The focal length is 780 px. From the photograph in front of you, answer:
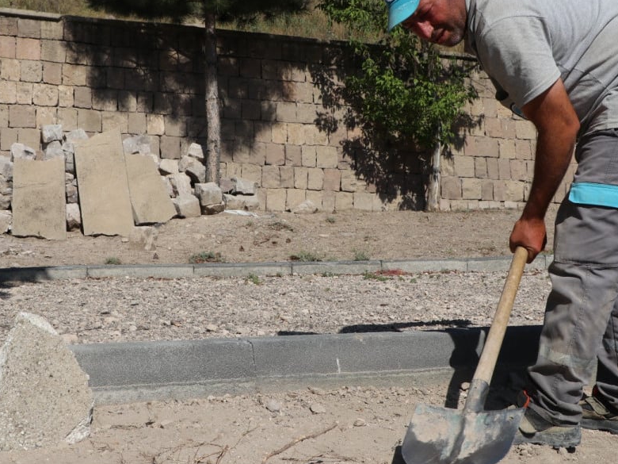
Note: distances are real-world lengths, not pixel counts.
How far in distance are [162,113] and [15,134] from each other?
2454 mm

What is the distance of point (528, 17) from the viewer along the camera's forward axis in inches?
112

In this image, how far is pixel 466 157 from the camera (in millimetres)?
15454

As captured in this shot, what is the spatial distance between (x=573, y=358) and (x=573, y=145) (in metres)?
0.83

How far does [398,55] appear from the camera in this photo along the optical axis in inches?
587

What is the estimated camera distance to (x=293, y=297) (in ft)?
20.2

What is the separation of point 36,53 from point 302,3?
452 cm

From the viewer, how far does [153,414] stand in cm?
328

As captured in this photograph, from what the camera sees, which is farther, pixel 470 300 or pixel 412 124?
pixel 412 124

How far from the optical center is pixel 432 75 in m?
14.9

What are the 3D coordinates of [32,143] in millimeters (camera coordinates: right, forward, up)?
(-4565, 12750, 1468)

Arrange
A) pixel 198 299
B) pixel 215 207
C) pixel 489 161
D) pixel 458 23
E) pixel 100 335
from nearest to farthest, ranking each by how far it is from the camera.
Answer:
pixel 458 23 → pixel 100 335 → pixel 198 299 → pixel 215 207 → pixel 489 161

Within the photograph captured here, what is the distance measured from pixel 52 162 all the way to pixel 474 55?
943 cm

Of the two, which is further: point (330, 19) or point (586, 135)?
point (330, 19)

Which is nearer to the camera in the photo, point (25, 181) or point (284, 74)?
point (25, 181)

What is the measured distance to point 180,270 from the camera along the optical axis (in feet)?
23.8

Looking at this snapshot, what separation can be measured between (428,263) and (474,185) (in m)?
7.81

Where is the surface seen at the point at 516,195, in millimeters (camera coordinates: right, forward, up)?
(4168, 15870, 733)

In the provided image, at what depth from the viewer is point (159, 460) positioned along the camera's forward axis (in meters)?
2.83

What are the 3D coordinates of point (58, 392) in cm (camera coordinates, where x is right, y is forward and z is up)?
(-99, 304, -63)

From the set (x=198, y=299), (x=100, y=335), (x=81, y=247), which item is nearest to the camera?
(x=100, y=335)

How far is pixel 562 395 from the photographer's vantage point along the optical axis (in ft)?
10.1

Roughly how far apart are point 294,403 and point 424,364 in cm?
71
